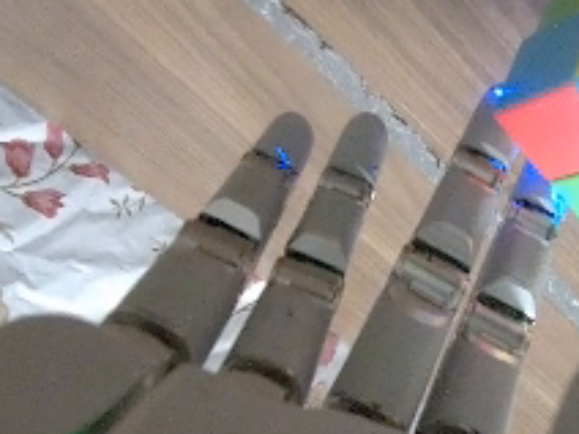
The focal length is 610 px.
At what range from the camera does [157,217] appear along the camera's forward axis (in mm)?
491

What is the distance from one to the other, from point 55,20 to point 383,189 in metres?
0.186

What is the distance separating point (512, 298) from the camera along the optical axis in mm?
123

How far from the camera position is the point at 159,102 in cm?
36.2

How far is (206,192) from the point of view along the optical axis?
430mm

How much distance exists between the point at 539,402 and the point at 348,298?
16.3cm

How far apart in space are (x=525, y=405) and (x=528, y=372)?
66mm

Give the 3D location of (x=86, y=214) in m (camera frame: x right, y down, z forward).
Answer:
(-0.137, 0.000, 0.472)

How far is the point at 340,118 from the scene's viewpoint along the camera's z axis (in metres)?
0.285

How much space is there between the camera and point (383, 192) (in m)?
0.313

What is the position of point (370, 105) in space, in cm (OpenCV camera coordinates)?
(3.7, -4.4, 26.6)

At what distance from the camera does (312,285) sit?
0.406ft

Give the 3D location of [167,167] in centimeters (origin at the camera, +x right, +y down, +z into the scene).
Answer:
(-7.4, -2.8, 42.7)

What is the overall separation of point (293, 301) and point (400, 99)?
0.499 ft

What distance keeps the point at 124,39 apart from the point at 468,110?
7.12 inches

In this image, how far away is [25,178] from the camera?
18.14 inches

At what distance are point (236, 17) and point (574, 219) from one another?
164 millimetres

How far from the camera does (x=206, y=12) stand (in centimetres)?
27.8
